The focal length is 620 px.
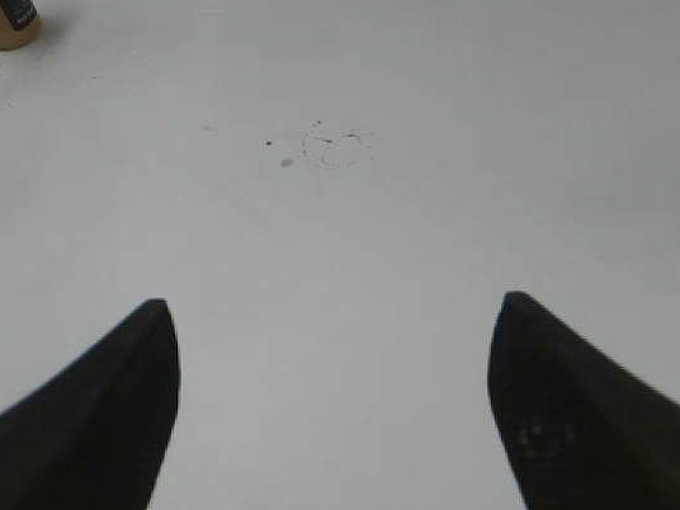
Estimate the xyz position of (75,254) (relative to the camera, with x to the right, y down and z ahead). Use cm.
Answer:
(-17.2, -0.1, 40.8)

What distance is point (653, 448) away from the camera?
0.240ft

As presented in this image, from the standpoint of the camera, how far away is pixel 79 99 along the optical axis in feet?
1.588

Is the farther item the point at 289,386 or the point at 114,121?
the point at 114,121

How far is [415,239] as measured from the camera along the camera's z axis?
1.311ft

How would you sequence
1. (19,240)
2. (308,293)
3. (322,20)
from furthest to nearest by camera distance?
(322,20) > (19,240) > (308,293)

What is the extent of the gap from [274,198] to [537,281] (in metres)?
0.178

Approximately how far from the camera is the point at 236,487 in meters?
0.327

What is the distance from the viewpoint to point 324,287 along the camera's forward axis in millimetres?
385

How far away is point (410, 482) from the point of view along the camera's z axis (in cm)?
32.3

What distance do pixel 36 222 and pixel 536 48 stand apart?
1.288ft

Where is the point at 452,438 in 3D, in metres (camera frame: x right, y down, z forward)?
(0.059, 0.096, 0.333)

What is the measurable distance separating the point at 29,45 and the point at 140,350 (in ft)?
1.701

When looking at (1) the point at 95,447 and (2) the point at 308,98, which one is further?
(2) the point at 308,98

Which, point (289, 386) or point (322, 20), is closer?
point (289, 386)

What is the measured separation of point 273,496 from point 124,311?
0.472 feet

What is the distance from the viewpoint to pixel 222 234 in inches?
16.15

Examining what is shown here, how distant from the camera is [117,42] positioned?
518 millimetres

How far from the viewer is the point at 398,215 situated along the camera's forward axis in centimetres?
41.0

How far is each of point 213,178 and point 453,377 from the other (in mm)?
212

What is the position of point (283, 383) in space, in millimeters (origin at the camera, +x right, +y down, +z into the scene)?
(-32, 72, 354)

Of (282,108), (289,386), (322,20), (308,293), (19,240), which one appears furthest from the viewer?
(322,20)

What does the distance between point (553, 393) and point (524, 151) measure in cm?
36.3
